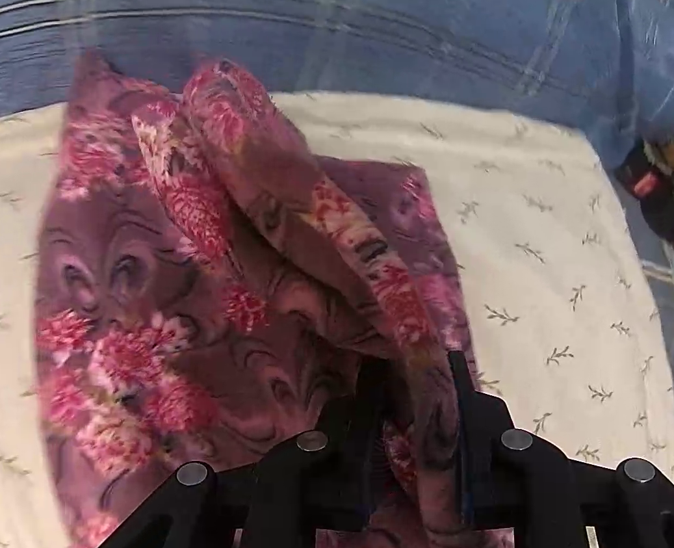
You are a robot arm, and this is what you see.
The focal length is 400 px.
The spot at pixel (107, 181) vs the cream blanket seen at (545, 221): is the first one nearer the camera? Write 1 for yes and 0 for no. 1
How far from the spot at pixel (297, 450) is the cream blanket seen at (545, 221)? 21.6 cm
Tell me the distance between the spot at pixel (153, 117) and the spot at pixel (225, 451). 12.1 cm
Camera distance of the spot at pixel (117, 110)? 14.0 cm
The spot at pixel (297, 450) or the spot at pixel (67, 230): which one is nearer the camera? The spot at pixel (297, 450)
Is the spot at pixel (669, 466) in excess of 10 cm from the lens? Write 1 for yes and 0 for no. 1
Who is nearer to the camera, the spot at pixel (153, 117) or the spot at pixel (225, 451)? The spot at pixel (225, 451)
